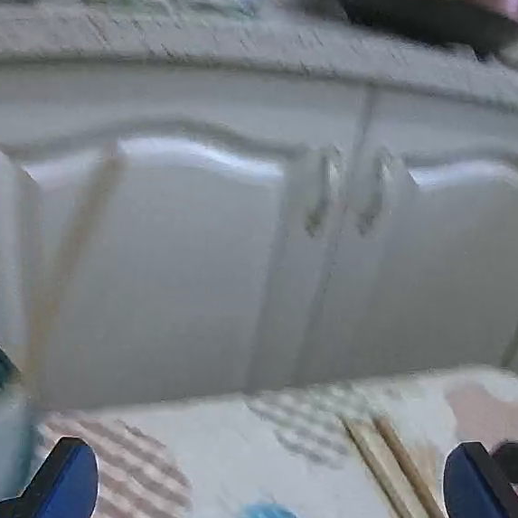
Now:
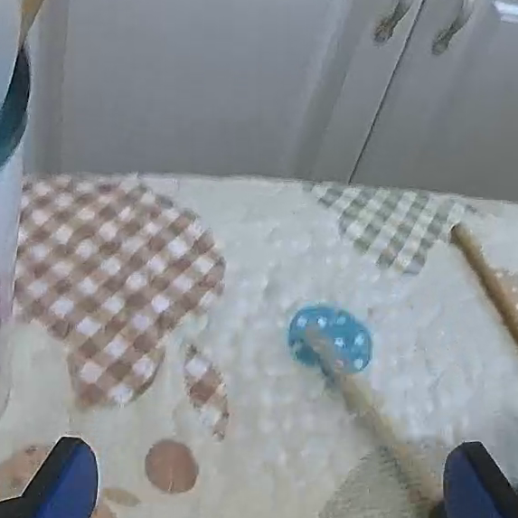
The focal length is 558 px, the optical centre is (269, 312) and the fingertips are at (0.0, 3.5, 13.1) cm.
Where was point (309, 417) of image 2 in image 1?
out of view
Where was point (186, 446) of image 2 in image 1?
out of view
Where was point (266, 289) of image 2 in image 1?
[220, 498]
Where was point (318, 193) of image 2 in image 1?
[258, 406]
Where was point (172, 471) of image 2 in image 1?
out of view
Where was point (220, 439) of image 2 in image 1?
out of view
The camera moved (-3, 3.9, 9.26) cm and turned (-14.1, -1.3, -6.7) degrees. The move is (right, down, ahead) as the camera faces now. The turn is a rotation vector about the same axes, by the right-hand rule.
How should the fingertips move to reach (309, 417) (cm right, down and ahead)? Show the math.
Match in image 1: out of view, so can't triangulate
Depth ≈ 22.6 cm
Right of the camera = (x - centre x) × depth / focal length = (309 - 269) × 22.6 / 558 = 1.6 cm
Down from the camera = (y - centre y) × depth / focal length = (417 - 312) × 22.6 / 558 = 4.3 cm
From the fingertips = (right, down, depth) - fingertips = (1.6, 4.3, 22.6) - (0.0, 3.5, 13.1) = (1.6, 0.8, 9.5) cm
Between the fingers? no
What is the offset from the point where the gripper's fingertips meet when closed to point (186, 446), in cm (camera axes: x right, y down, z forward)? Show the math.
Match in image 1: out of view, so can't triangulate
Depth ≈ 20.4 cm
Right of the camera = (x - centre x) × depth / focal length = (186 - 269) × 20.4 / 558 = -3.0 cm
Down from the camera = (y - centre y) × depth / focal length = (446 - 312) × 20.4 / 558 = 4.9 cm
From the fingertips = (right, down, depth) - fingertips = (-3.0, 4.9, 20.4) - (0.0, 3.5, 13.1) = (-3.0, 1.4, 7.3) cm
Between the fingers? no
